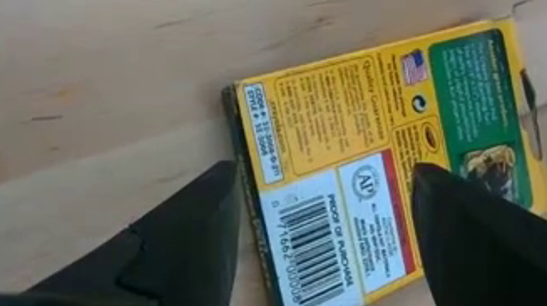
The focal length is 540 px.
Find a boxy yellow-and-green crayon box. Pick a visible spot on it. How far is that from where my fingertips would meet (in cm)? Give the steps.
Where the fingertips would meet: at (327, 183), depth ≈ 11.0 cm
Boxy yellow-and-green crayon box: at (393, 106), depth ≈ 16.0 cm
Ahead = object depth − fingertip depth = 16.0 − 11.0 = 5.0 cm
Right of the fingertips ≈ 2.4 cm
Down from the fingertips ≈ -1.4 cm
Distance = √(ahead² + right² + down²) = √(5.0² + 2.4² + (-1.4)²) = 5.7 cm
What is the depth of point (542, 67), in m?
0.204
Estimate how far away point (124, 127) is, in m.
0.135
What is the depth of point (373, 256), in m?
0.154
